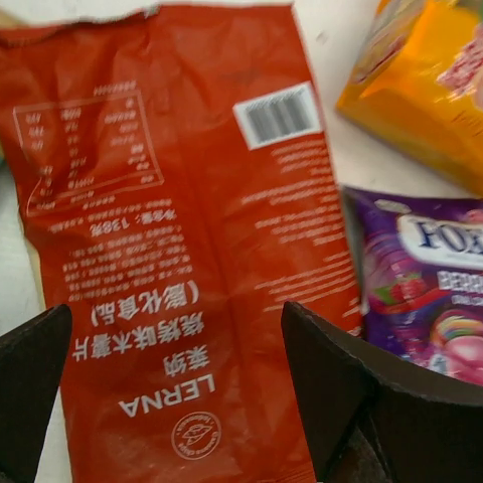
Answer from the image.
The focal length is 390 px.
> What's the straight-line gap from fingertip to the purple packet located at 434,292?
15.9 centimetres
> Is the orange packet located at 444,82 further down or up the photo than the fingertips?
up
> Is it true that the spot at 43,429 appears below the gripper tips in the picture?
yes
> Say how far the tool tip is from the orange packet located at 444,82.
18.3 centimetres
